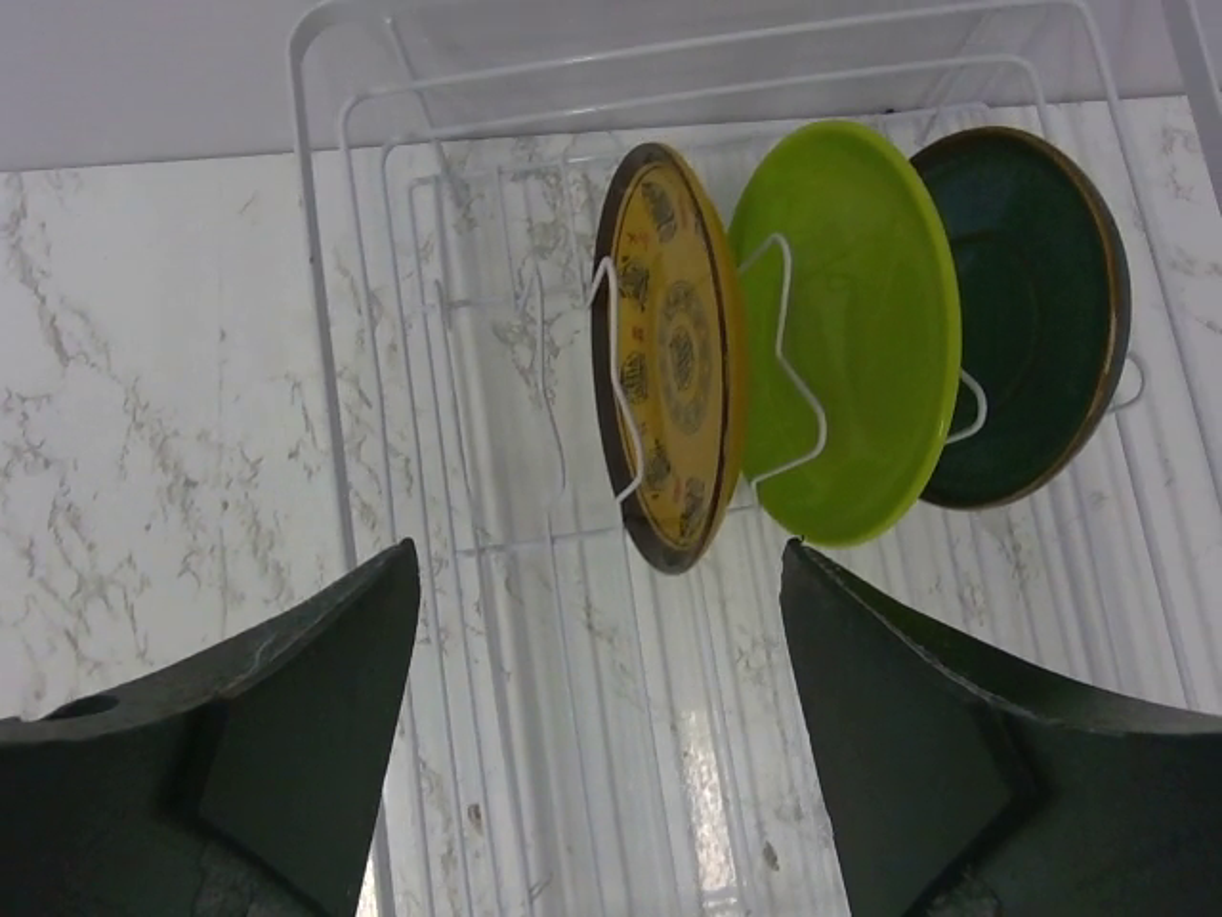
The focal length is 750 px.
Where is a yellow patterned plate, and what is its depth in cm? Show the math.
Pixel: (680, 333)
Edges: (669, 148), (669, 572)
Apparent span = 572 - 148 = 424 px
Actual span ≈ 14.4 cm
Distance from the camera = focal length · actual span / apparent span = 750 · 14.4 / 424 = 25.5 cm
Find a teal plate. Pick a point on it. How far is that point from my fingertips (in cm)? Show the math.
Where the fingertips would meet: at (597, 565), depth ≈ 14.9 cm
Teal plate: at (1041, 268), depth ≈ 23.7 cm
Forward = object depth - fingertip depth = 23.7 - 14.9 = 8.8 cm
Right of the fingertips ≈ 14.1 cm
Down from the fingertips ≈ -8.2 cm
Total distance = √(forward² + right² + down²) = √(8.8² + 14.1² + (-8.2)²) = 18.5 cm
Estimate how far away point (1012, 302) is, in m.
0.24
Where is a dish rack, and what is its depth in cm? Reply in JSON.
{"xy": [600, 755], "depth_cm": 32.8}
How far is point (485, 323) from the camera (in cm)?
35.6
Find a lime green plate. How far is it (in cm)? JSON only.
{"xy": [871, 329], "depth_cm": 23.4}
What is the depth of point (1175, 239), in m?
0.36
